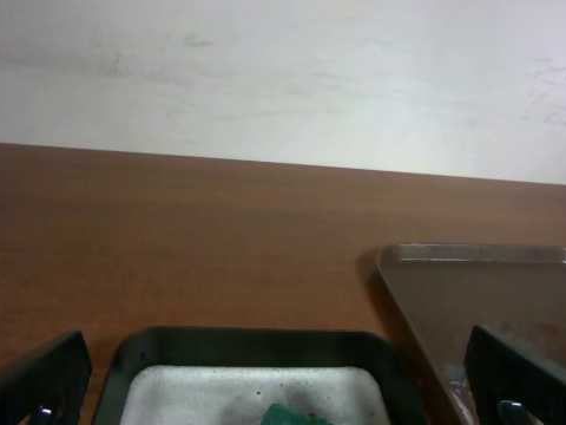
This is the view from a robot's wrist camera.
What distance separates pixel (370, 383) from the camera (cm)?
Approximately 27.5cm

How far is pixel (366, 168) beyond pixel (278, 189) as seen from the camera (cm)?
Approximately 10.8cm

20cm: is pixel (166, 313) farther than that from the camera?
Yes

